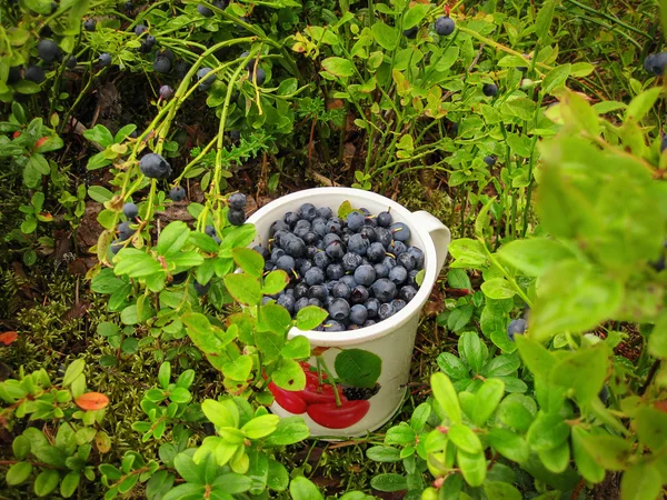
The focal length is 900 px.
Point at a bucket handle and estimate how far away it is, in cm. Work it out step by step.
Position in the image: (435, 235)
Endpoints: (422, 210), (446, 258)
Size in the image = sqrt((446 - 422)^2 + (258 - 210)^2) = 54 px
Real size ≈ 2.8 cm
Depth = focal length * real size / size in the image = 900 * 2.8 / 54 = 46.7 cm
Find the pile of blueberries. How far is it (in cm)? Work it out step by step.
Position in the image: (344, 266)
Endpoints: (255, 248), (417, 281)
Size in the image = sqrt((417 - 255)^2 + (281 - 248)^2) = 165 px
Real size ≈ 8.5 cm
Depth = focal length * real size / size in the image = 900 * 8.5 / 165 = 46.4 cm
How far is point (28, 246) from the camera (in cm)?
53.8
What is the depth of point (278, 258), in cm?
45.8
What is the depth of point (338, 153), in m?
0.614
